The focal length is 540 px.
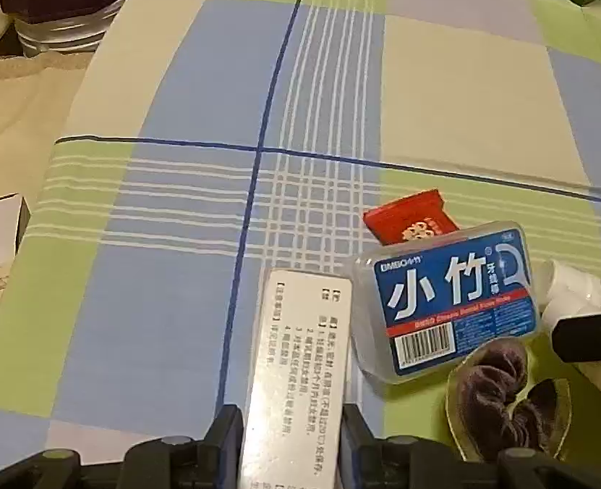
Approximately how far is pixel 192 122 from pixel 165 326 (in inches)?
5.50

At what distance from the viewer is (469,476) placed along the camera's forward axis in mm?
93

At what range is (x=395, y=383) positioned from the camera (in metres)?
0.219

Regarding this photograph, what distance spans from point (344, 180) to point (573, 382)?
6.68 inches

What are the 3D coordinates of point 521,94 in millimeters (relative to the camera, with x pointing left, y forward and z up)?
(-168, 377, 116)

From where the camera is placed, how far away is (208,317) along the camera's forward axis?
0.828 ft

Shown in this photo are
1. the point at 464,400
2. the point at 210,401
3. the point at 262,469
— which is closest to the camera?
the point at 262,469

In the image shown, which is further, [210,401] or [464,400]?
[210,401]

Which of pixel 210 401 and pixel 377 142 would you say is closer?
pixel 210 401

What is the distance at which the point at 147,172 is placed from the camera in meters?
0.303

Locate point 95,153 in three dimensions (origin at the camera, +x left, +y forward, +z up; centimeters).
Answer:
(12.3, 30.9, 5.7)

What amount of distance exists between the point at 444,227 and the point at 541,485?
0.209 m

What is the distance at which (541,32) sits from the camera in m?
0.437

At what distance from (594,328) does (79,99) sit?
1.082 ft

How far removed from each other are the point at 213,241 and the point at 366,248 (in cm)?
8.0

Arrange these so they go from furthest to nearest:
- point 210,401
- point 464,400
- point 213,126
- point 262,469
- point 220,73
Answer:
point 220,73 > point 213,126 > point 210,401 > point 464,400 > point 262,469

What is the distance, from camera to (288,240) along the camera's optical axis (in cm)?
28.3

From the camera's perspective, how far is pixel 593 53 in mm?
432

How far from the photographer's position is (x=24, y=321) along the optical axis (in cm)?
24.2

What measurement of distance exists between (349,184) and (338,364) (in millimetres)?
178

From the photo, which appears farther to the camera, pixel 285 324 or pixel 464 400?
pixel 464 400

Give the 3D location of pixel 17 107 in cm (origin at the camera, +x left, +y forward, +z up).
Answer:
(42.3, 71.7, 21.3)

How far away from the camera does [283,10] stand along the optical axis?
40.9 centimetres
